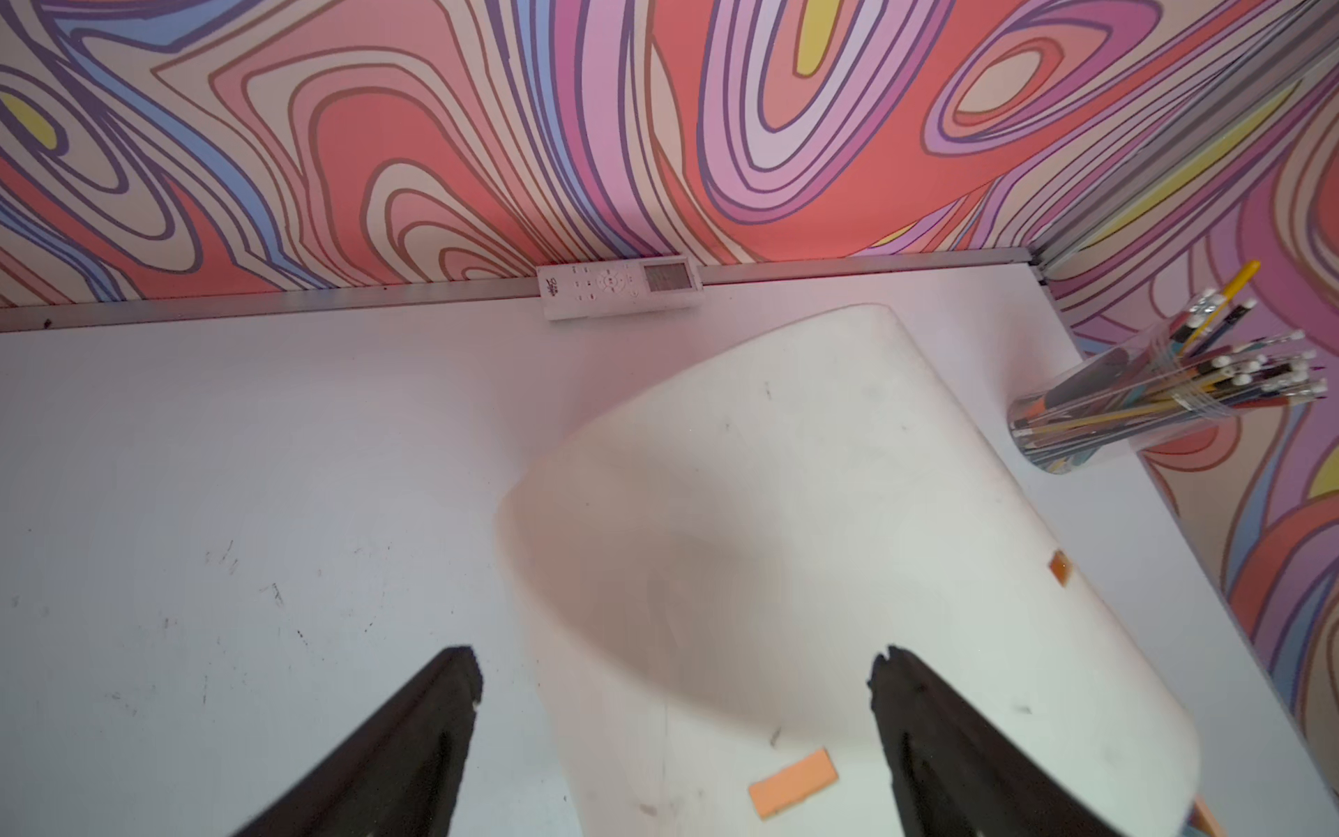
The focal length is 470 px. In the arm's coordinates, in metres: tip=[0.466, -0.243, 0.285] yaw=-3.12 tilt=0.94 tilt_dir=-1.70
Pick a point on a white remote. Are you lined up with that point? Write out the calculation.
White remote: pixel (619, 286)
Going straight down, the gripper lands at: (641, 671)
Error right in the picture ≈ 0.000 m
Error up in the picture ≈ 0.294 m
Picture right, in the arm's axes = (cos(yaw), sin(yaw)) = (cos(-3.12), sin(-3.12)) = (-1.000, -0.022)
Picture up, in the arm's axes = (-sin(yaw), cos(yaw)) = (0.022, -1.000)
Move = error right × picture right + error up × picture up = 0.000 × (-1.000, -0.022) + 0.294 × (0.022, -1.000) = (0.006, -0.294) m
Goal = tip + move = (0.466, -0.243) + (0.006, -0.294) = (0.472, -0.537) m
Length of the move = √(0.006² + (-0.294)²) = 0.294 m
Lined up (within 0.02 m)? 0.294 ≥ 0.02, so no
